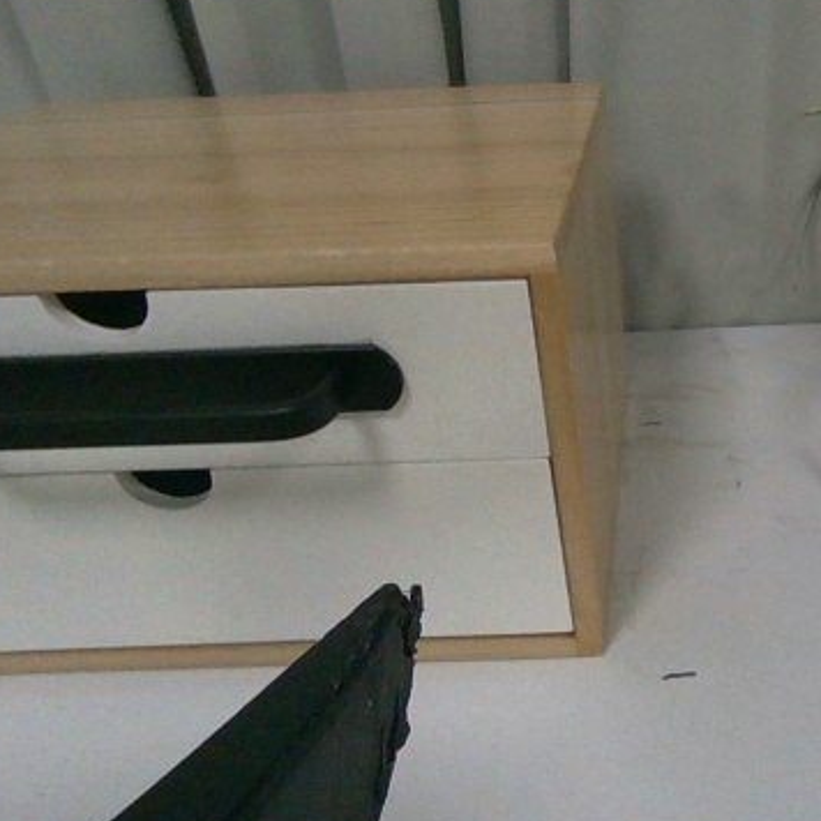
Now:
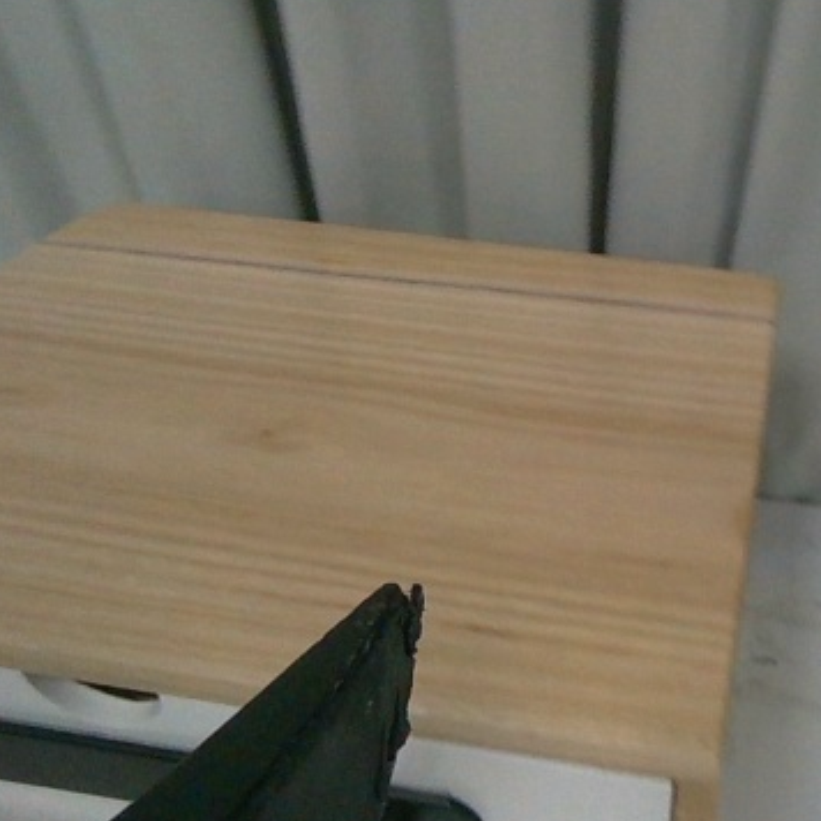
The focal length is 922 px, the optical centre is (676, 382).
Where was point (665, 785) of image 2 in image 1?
[522, 282]
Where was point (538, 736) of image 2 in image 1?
[427, 254]
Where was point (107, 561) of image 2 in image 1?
[88, 232]
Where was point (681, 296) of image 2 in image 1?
[525, 97]
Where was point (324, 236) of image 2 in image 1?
[224, 101]
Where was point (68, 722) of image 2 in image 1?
[72, 349]
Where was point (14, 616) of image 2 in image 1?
[24, 256]
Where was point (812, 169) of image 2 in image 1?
[620, 2]
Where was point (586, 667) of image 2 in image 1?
[459, 226]
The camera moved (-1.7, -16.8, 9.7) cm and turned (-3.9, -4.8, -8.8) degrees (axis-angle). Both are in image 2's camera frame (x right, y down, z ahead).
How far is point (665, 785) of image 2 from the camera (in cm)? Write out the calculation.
In image 1: (522, 282)
Lens distortion: small
With the camera's turn undone = (522, 282) rotated by (3.9, 4.8, 8.8) degrees = (621, 203)
Shift in y = 203 − 785 = -582 px
Pixels from centre = 203 − 382 = -179 px
Depth = (focal length × move down − pixels from centre × move ahead) ÷ shift = (922 × (-16.8) − (-179) × 9.7) ÷ (-582) = (-15489.6 − (-1736.3)) ÷ (-582) = -13753.3 ÷ (-582) = 23.6 cm
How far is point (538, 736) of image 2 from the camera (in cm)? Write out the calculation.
In image 1: (427, 254)
Lens distortion: small
With the camera's turn undone = (427, 254) rotated by (3.9, 4.8, 8.8) degrees = (532, 162)
Shift in y = 162 − 736 = -574 px
Pixels from centre = 162 − 382 = -220 px
Depth = (focal length × move down − pixels from centre × move ahead) ÷ shift = (922 × (-16.8) − (-220) × 9.7) ÷ (-574) = (-15489.6 − (-2134)) ÷ (-574) = -13355.6 ÷ (-574) = 23.3 cm
